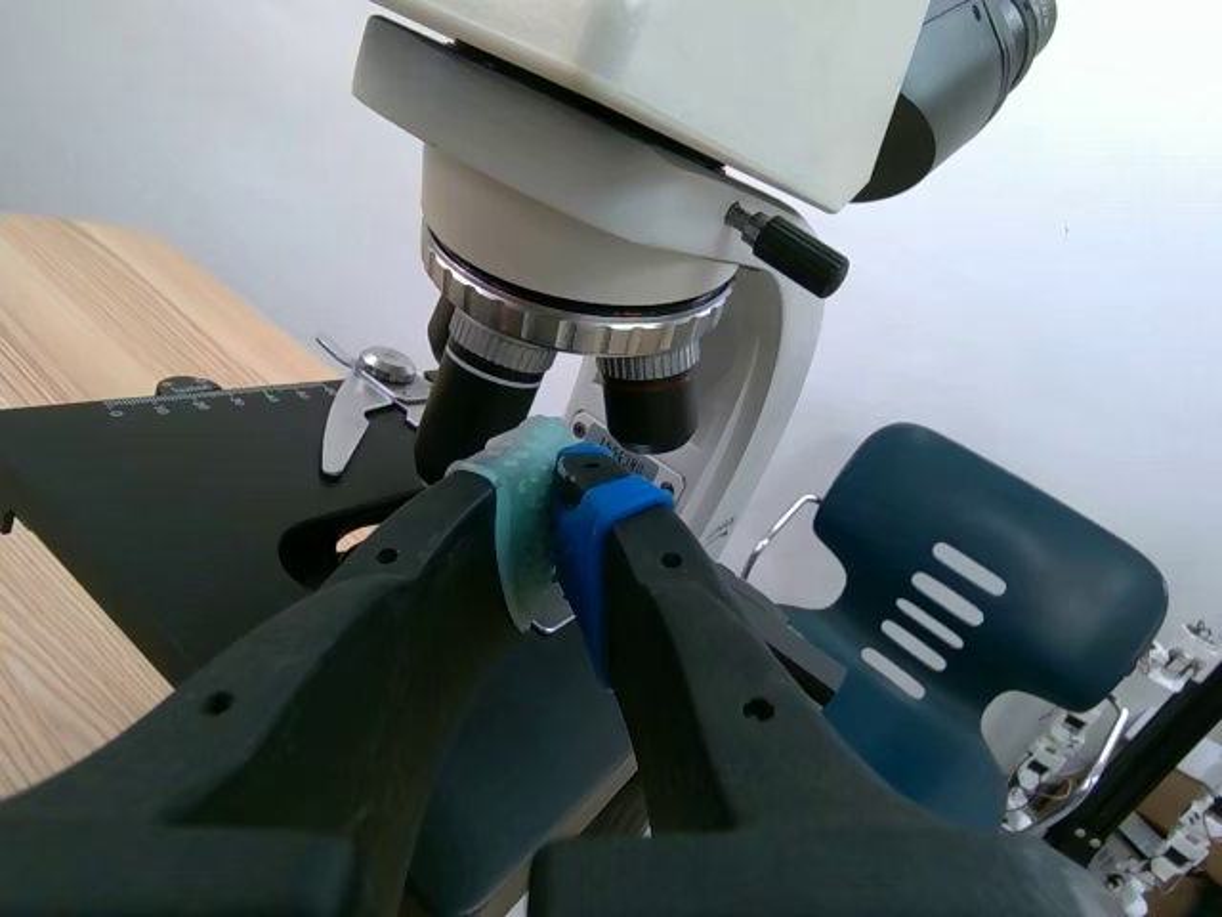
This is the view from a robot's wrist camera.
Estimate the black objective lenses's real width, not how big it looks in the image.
0.020 meters
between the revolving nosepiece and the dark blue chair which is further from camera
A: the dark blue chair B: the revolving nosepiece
A
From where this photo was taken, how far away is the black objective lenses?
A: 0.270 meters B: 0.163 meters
B
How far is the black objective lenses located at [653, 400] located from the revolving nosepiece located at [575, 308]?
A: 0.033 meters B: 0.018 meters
A
